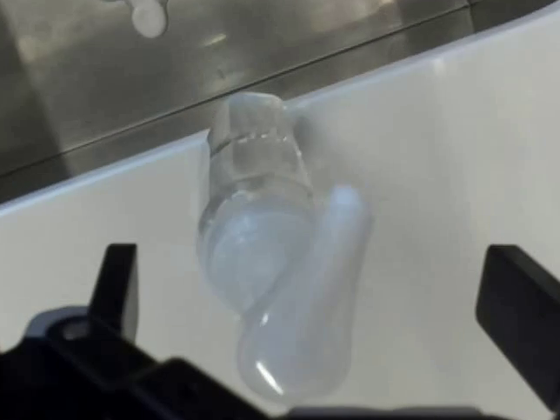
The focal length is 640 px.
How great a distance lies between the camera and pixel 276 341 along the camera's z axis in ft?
0.514

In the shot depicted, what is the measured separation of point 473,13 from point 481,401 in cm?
26.7

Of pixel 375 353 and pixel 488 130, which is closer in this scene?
pixel 488 130

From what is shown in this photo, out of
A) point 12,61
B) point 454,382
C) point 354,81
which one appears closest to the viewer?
point 354,81

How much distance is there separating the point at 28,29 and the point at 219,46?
5.56 inches

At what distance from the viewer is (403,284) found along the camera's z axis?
0.351 metres

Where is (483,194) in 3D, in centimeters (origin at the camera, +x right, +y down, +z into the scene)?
(10.1, -0.8, 34.1)

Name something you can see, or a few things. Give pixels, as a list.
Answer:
- clear bottle [268,243]

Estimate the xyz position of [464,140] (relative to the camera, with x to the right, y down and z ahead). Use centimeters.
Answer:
(9.0, -3.5, 33.1)

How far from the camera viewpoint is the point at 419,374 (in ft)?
1.206

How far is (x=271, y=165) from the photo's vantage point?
228 mm

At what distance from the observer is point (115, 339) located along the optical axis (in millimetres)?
110

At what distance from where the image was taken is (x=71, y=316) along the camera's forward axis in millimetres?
114

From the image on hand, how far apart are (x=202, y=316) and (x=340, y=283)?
0.197 m

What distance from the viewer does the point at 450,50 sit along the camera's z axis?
12.60 inches

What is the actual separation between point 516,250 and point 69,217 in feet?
0.753

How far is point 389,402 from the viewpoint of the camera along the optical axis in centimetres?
37.1

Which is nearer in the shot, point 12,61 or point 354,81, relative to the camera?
point 354,81
